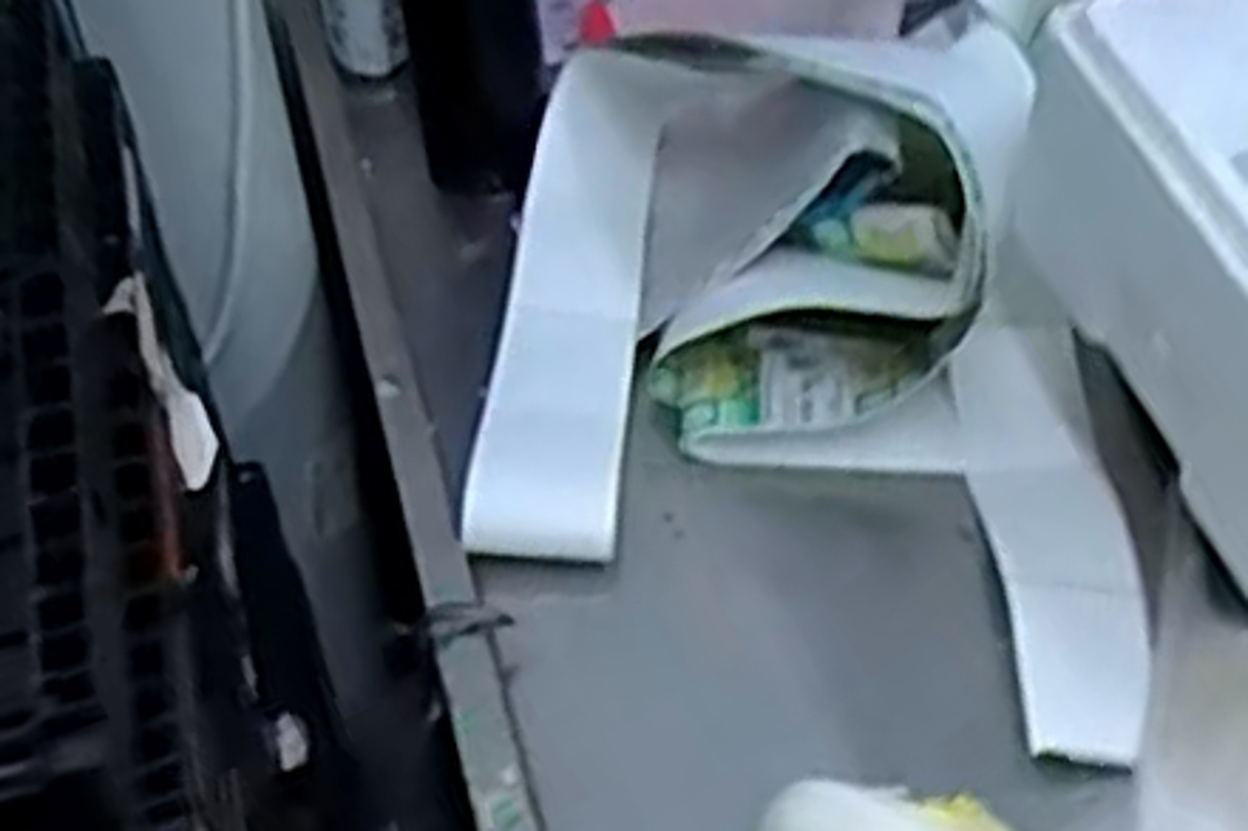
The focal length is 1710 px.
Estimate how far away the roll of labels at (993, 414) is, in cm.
74.8
